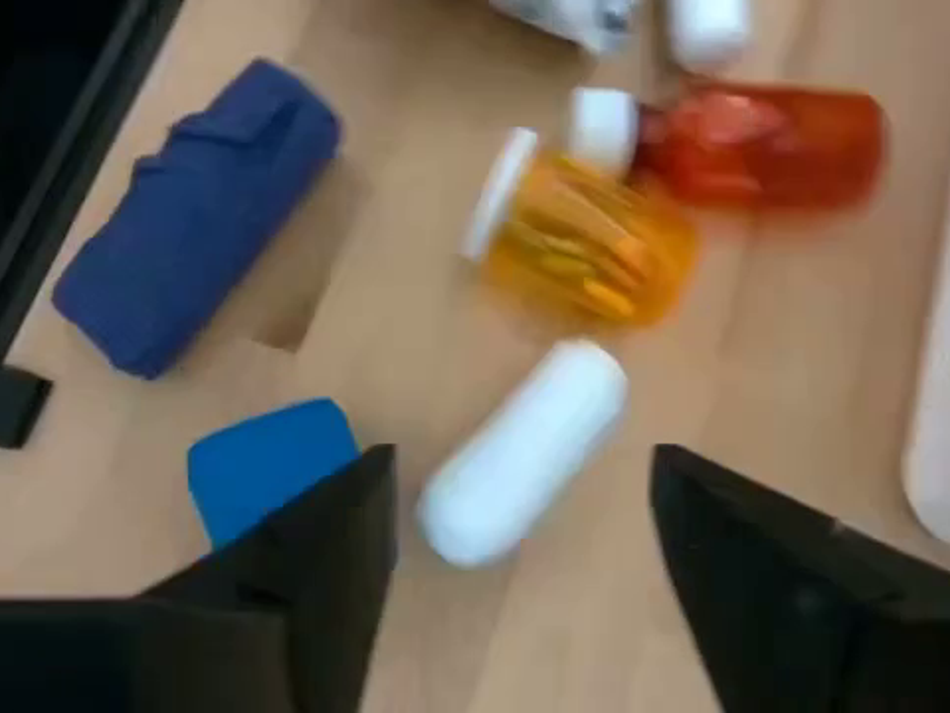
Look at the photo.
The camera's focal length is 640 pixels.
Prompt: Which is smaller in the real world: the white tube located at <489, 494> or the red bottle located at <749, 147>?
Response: white tube

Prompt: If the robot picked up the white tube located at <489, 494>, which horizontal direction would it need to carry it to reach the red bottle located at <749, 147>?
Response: right

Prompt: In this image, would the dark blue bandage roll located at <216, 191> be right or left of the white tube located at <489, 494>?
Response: left

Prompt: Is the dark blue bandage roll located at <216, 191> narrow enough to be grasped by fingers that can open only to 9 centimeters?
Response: yes

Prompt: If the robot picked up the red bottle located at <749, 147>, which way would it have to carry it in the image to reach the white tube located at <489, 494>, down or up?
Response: down

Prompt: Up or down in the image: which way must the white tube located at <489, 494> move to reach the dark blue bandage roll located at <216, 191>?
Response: up

